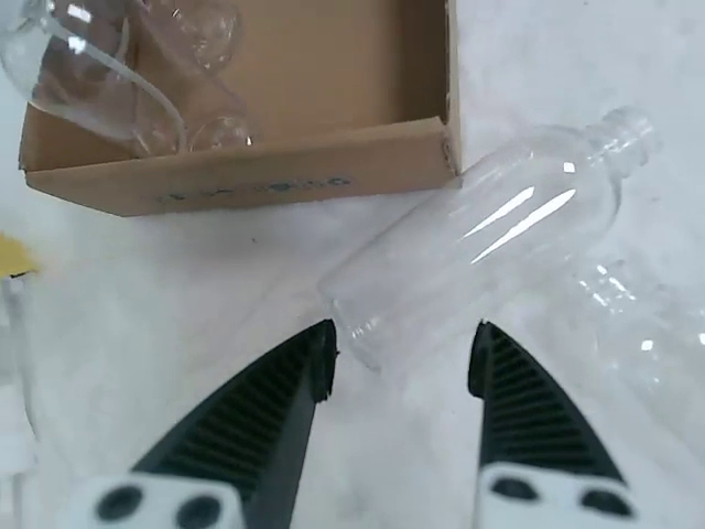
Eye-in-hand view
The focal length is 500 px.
Width of the bottle at x=540, y=198 please. (in metres) Tell me briefly. Answer: For the bottle at x=540, y=198, the width is 0.045 m.
How long is the bottle at x=540, y=198 at its longest point, in metres? Use a full sentence. Answer: The physical length of the bottle at x=540, y=198 comes to roughly 0.135 m.
Give an estimate of the distance between the cardboard box at x=346, y=83 and the bottle at x=540, y=198. (in metres) Use a full sentence. Answer: As the crow flies, the cardboard box at x=346, y=83 to the bottle at x=540, y=198 is 0.093 m.
Of the bottle at x=540, y=198 and the cardboard box, which lies nearer to the camera? Use a full sentence. Answer: Of the bottle at x=540, y=198 and the cardboard box, the shallower in depth is the bottle.
